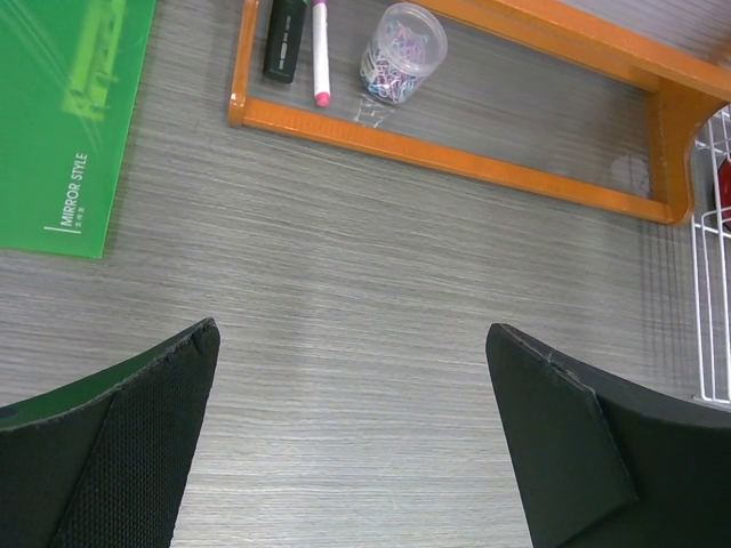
<question>From the camera, how far is the spot at (x=153, y=264)?
[A] 12.7 in
[B] 18.2 in
[C] 37.6 in
[D] 26.2 in</question>
<answer>A</answer>
<question>Is the spot at (x=11, y=193) or is the spot at (x=665, y=172) the farther one from the camera?
[A] the spot at (x=665, y=172)
[B] the spot at (x=11, y=193)</question>
<answer>A</answer>
<question>Measure the straight-line distance from the spot at (x=418, y=305) to the spot at (x=219, y=250).
[A] 6.7 in
[B] 4.1 in</question>
<answer>A</answer>
<question>the depth at the spot at (x=536, y=363)?
[A] 14.9 in
[B] 8.1 in
[C] 4.4 in
[D] 2.4 in</question>
<answer>C</answer>
<question>Depth to the spot at (x=219, y=250), please.
[A] 7.4 in
[B] 24.3 in
[C] 13.4 in
[D] 4.0 in</question>
<answer>C</answer>
<question>What depth does the camera see the spot at (x=418, y=305) at?
[A] 15.3 in
[B] 23.2 in</question>
<answer>A</answer>
